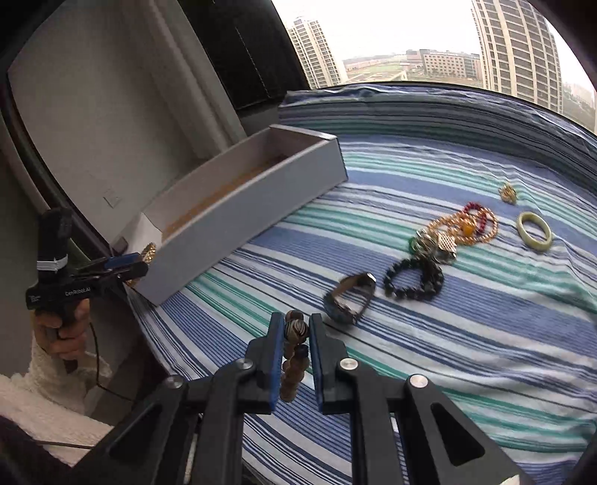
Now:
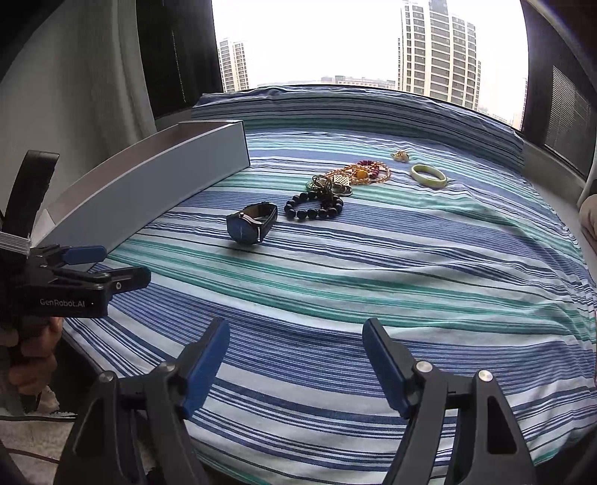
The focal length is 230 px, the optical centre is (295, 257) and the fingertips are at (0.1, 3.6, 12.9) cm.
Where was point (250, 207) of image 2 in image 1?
[349, 279]
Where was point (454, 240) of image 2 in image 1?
[539, 339]
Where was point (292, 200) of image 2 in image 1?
[392, 270]
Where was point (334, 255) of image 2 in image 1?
[421, 352]
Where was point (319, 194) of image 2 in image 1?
[421, 262]
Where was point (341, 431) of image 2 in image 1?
out of view
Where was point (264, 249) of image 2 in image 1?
[357, 332]
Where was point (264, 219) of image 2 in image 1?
[362, 298]
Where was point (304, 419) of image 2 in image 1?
out of view
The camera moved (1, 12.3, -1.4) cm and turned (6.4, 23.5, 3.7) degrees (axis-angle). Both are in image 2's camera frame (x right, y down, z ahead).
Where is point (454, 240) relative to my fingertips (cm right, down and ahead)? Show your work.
In image 1: (539, 339)
Lens distortion: too large to triangulate
Estimated depth ≈ 24.7 cm
Right of the camera ≈ 20.7 cm
Down from the camera ≈ -2.1 cm
Offset = (right, down, depth) − fingertips = (20.7, -2.1, 24.7) − (0.1, 3.6, 12.9) = (20.6, -5.7, 11.8) cm
Would closing now pinch that exact spot? no
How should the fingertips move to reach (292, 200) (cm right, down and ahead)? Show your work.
In image 1: (392, 270)
Lens distortion: small
With the camera's turn undone = (392, 270) rotated by (-6.4, -23.5, -3.7) degrees = (294, 291)
Shift in y = 291 − 200 = 91 px
Pixels from centre = 291 − 257 = 34 px
Depth = (focal length × move down − pixels from centre × move ahead) ÷ shift = (230 × 12.3 − 34 × (-1.4)) ÷ 91 = (2829 − (-47.6)) ÷ 91 = 2876.6 ÷ 91 = 31.6 cm
Right of the camera = (x − centre x) × depth ÷ focal length = (292 − 295) × 31.6 ÷ 230 = -0.4 cm
Down from the camera = (y − centre y) × depth ÷ focal length = (200 − 257) × 31.6 ÷ 230 = -7.8 cm
Offset = (right, down, depth) − fingertips = (-0.4, -7.8, 31.6) − (0.1, 3.6, 12.9) = (-0.5, -11.4, 18.7) cm
Would closing now pinch that exact spot? no
